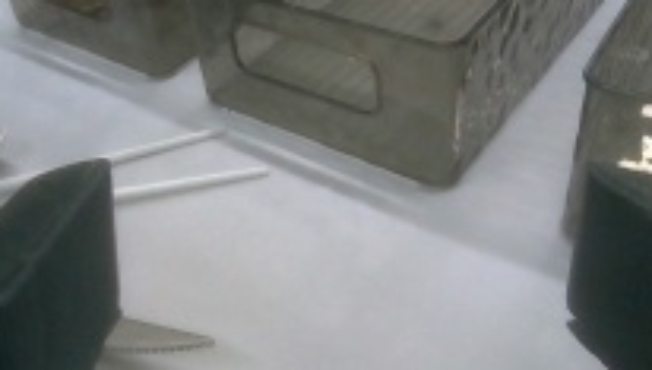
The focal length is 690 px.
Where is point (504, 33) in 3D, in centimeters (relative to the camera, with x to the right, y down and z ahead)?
(7.7, -6.6, 30.0)

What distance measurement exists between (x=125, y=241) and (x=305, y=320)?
95 millimetres

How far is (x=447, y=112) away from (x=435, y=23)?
0.497ft

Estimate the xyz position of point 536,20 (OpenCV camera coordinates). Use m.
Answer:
(0.099, -0.078, 0.330)

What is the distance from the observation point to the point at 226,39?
0.34 meters

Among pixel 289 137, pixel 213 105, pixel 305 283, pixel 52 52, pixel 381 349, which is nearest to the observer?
pixel 381 349

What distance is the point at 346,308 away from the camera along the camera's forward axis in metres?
0.27

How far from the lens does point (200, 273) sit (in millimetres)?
290

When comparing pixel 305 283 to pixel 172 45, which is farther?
pixel 172 45

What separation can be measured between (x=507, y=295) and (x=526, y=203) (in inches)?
2.08

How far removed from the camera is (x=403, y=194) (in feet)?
1.04

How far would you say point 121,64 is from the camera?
16.37 inches

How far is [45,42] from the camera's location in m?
0.45

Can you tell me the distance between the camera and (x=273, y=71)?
0.35 meters

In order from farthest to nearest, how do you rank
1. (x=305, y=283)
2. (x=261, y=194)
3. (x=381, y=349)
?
(x=261, y=194) > (x=305, y=283) > (x=381, y=349)

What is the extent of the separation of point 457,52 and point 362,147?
3.02 inches

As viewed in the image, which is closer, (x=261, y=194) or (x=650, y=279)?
(x=650, y=279)

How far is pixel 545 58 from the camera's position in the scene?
0.36 m

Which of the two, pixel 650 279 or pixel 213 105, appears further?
pixel 213 105

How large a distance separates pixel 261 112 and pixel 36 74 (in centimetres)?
16.2

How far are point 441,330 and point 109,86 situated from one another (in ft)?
0.81

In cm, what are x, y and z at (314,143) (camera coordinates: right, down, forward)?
(-0.6, -2.1, 34.6)

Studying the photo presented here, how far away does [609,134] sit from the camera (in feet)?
0.81
